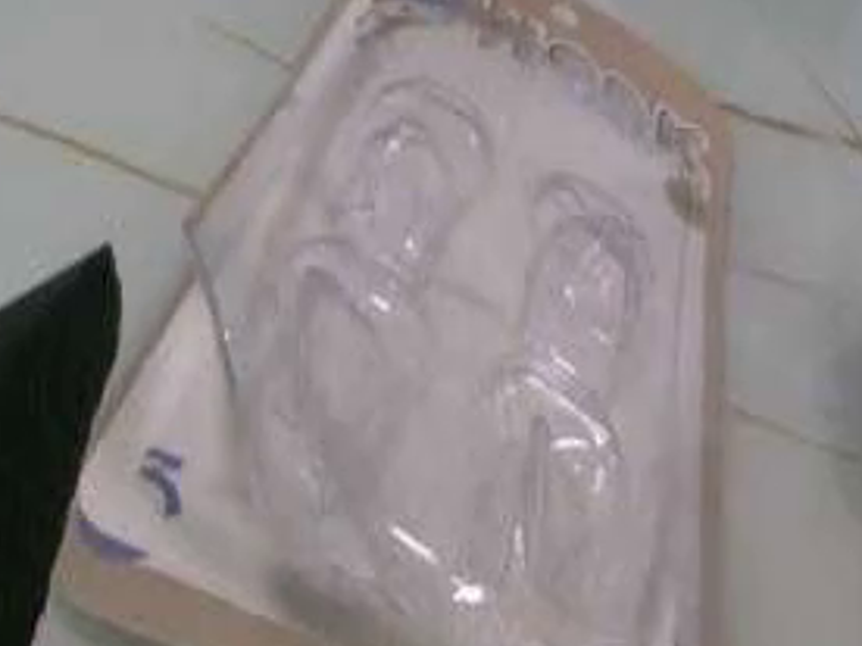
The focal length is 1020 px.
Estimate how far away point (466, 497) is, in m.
0.182
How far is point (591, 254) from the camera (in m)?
0.240
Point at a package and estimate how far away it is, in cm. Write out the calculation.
Location: (470, 410)
Edges: (189, 230), (716, 516)
Apparent size = sqrt((716 - 189)**2 + (516 - 230)**2) = 600 px
Physical size ~ 11.5 cm
Depth = focal length * physical size / apparent size = 1020 * 11.5 / 600 = 19.6 cm
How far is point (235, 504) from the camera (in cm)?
17.0
